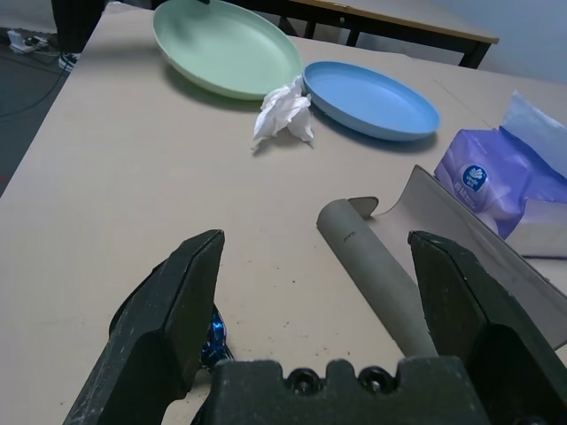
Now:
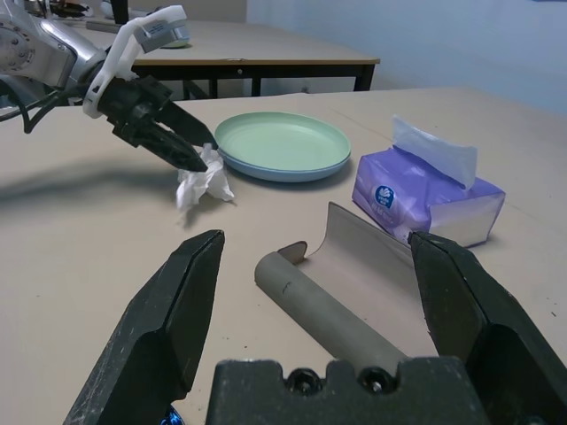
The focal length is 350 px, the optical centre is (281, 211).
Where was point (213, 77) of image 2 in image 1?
[312, 20]
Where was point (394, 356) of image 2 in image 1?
hidden
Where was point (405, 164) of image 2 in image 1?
[508, 149]
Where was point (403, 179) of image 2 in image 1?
[502, 164]
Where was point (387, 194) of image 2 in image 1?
[479, 175]
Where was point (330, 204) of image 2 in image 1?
[417, 167]
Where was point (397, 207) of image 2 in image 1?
[486, 192]
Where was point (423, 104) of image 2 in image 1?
[537, 97]
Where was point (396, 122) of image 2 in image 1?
[514, 100]
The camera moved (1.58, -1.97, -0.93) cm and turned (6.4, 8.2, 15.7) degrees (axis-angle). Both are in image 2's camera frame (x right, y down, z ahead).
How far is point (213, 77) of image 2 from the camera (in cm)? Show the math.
In image 1: (312, 20)
Lens distortion: small
With the camera's turn undone = (312, 20) rotated by (-6.4, -8.2, -15.7) degrees = (217, 72)
Disparity in y = 72 − 77 = -5 px, too small to triangulate
Depth ≈ 120.4 cm
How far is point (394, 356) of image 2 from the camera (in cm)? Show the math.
In image 1: hidden, so can't triangulate
Depth ≈ 20.9 cm
